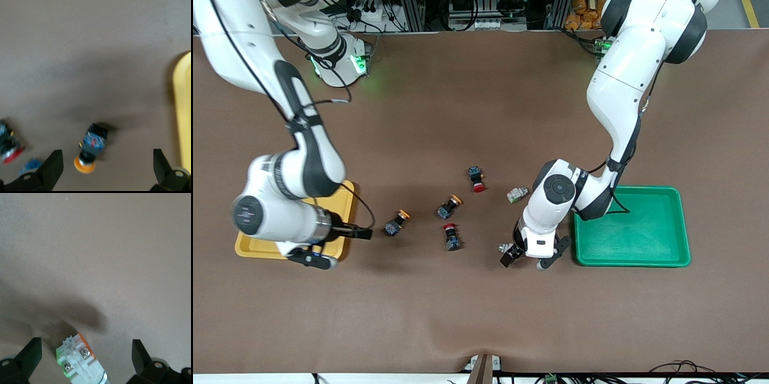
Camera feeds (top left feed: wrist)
gripper approach offset of the orange-yellow cap at column 91, row 148	3.6 in
sideways alignment to the orange-yellow cap at column 91, row 148	Left 1.4 in
